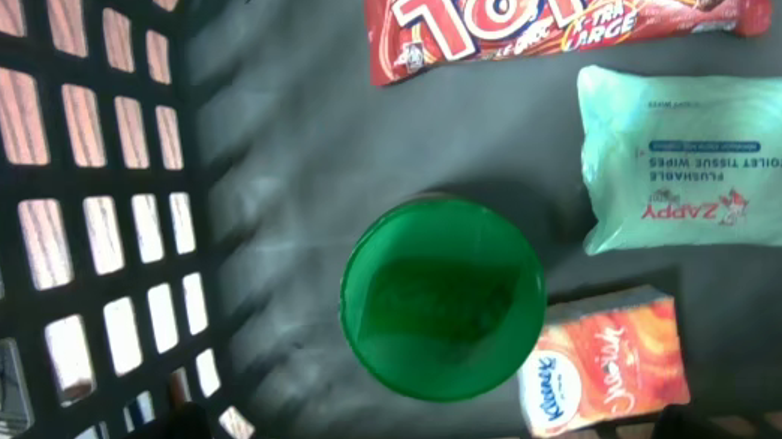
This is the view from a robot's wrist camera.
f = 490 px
Prompt: From this photo, how wide is the green round lid at (442, 295) (cm)? No need to be exact.
Response: 7

Prompt: check: width of the orange tissue pack at (602, 363) < 3cm? (yes/no)
Response: No.

Prompt: Which of these two is further from the camera: the green round lid at (442, 295), the red Top bar at (559, 26)?
Response: red Top bar

Prompt: How much distance separates the camera from the orange tissue pack at (602, 363) (cm)? No need to be exact.
Response: 22

Prompt: Tell me the distance between the camera and the mint wipes pack at (724, 161). In cm, please. No need to be exact.
Response: 21

